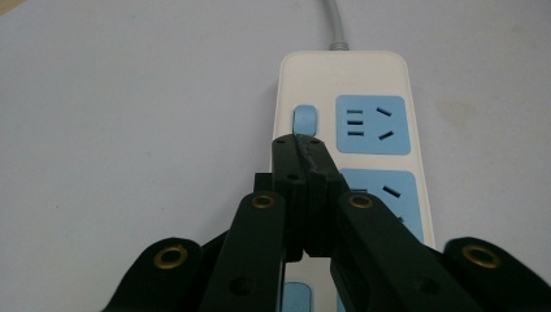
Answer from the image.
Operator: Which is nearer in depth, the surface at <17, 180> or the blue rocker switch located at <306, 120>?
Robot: The blue rocker switch located at <306, 120>.
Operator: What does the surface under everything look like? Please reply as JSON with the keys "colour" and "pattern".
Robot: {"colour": "pale grey-white", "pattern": "plain"}
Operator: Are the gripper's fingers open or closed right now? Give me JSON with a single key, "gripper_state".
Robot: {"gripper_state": "closed"}
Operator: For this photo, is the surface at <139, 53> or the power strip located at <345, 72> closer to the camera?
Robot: The power strip located at <345, 72>.
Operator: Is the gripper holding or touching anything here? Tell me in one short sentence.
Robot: The gripper isn't holding anything, though its fingertips are over a blue switch on a white power strip and may be touching it.
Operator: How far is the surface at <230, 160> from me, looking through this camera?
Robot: 0.170 m.
